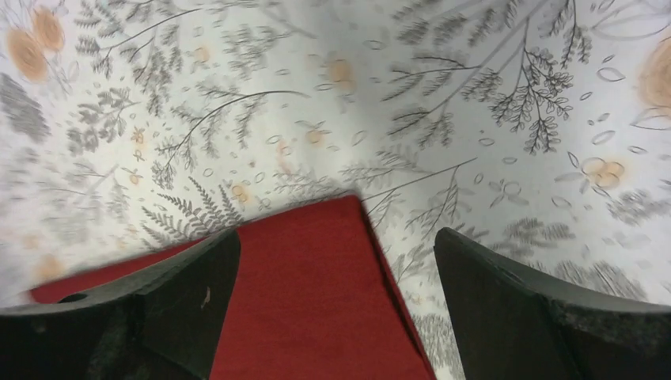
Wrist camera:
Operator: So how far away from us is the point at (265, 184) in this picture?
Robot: 23.5 centimeters, roughly.
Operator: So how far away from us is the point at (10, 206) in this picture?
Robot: 36.9 centimeters, roughly.
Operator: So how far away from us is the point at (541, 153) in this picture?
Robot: 16.8 centimeters, roughly.
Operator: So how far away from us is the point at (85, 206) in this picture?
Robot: 32.1 centimeters, roughly.
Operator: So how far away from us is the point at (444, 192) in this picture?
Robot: 19.3 centimeters, roughly.
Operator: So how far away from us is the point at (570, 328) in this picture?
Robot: 6.2 centimeters, roughly.
